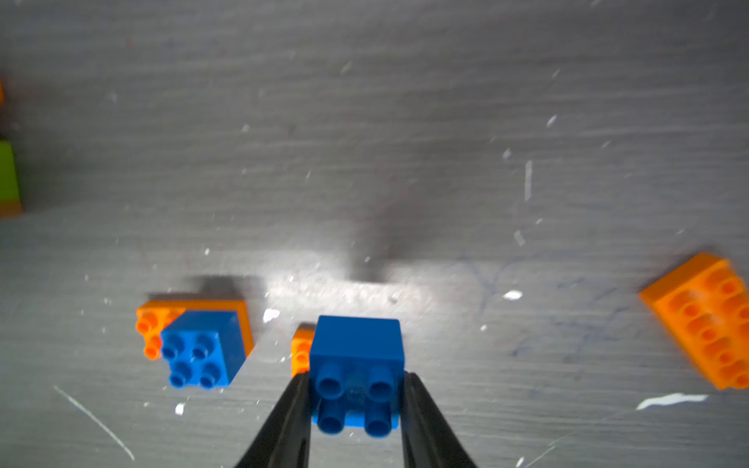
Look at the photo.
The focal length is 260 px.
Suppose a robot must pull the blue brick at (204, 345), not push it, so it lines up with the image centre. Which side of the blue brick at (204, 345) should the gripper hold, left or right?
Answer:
Right.
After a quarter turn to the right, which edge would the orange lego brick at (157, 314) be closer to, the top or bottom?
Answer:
Top.
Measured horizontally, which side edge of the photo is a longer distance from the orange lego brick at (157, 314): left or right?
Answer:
Right.
